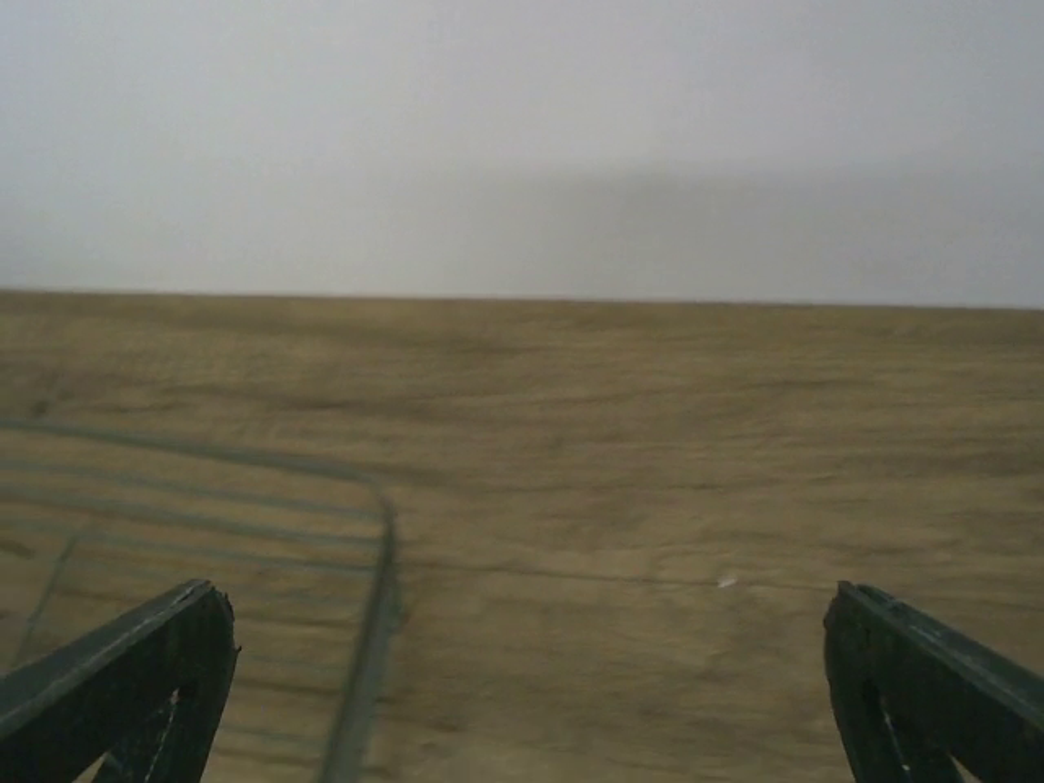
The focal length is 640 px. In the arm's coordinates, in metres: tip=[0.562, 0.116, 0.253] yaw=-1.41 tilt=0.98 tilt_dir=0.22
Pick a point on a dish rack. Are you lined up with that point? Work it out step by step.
Dish rack: at (115, 517)
Where the gripper would land if lowered vertically: (578, 719)
Error right in the image ≈ -0.263 m
Error up in the image ≈ 0.103 m
Image right, in the arm's axes = (cos(yaw), sin(yaw)) = (cos(-1.41), sin(-1.41)) = (0.160, -0.987)
Image up, in the arm's axes = (-sin(yaw), cos(yaw)) = (0.987, 0.160)
Move = error right · image right + error up · image up = -0.263 · (0.160, -0.987) + 0.103 · (0.987, 0.160) = (0.060, 0.276) m
Goal = tip + move = (0.562, 0.116) + (0.060, 0.276) = (0.622, 0.392) m
Distance to move = √(0.060² + 0.276²) = 0.282 m
Lined up (within 0.02 m)? 0.282 ≥ 0.02, so no
